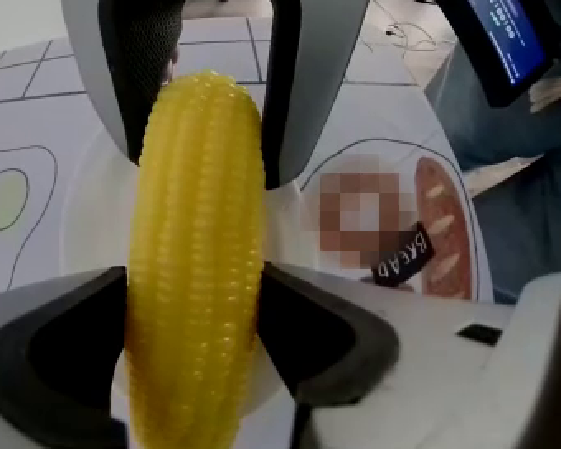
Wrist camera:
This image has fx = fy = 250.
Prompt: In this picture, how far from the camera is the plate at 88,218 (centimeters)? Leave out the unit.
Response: 10.5

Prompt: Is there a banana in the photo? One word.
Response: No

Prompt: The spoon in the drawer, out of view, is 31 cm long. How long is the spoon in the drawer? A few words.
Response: 31 cm long

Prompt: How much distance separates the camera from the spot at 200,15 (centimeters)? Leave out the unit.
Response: 98.6

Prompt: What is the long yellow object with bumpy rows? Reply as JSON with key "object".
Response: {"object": "corn cob"}

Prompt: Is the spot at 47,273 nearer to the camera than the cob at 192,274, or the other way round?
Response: cob at 192,274

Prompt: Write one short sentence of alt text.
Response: Gripper fingers surround an ear of corn above a white plate on a table with food drawings.

